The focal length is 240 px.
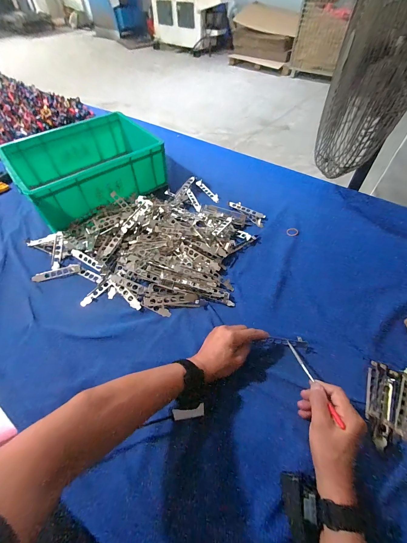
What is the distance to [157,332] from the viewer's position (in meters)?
0.52

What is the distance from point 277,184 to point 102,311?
0.74 metres

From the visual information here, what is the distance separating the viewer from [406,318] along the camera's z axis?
1.665 feet

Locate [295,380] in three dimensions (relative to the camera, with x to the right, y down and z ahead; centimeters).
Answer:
(16.7, 19.7, 43.9)

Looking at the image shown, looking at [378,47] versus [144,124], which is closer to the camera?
[378,47]

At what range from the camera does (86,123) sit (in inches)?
32.40

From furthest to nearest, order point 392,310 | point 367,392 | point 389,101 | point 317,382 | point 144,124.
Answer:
point 144,124
point 389,101
point 392,310
point 367,392
point 317,382

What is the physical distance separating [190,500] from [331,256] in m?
0.59

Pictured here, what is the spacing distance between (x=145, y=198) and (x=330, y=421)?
0.65 m

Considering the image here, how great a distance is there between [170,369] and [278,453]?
0.21 metres

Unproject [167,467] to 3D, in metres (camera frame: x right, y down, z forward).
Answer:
(-0.059, 0.325, 0.401)

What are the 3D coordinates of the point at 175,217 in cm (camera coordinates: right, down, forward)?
(-8.2, -15.7, 70.6)

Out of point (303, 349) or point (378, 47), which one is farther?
point (378, 47)

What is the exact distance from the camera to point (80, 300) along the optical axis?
579 millimetres

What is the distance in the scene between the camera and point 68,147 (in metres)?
0.83

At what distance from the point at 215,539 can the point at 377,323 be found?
46.5cm

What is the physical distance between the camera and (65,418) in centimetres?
25.2

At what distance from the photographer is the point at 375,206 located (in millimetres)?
775

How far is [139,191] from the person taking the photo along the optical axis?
788 mm

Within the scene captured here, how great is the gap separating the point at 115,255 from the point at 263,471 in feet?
1.82

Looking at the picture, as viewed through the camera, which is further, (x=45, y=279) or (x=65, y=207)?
(x=65, y=207)

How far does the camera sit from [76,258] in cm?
63.9

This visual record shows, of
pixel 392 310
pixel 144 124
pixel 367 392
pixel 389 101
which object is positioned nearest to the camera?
pixel 367 392
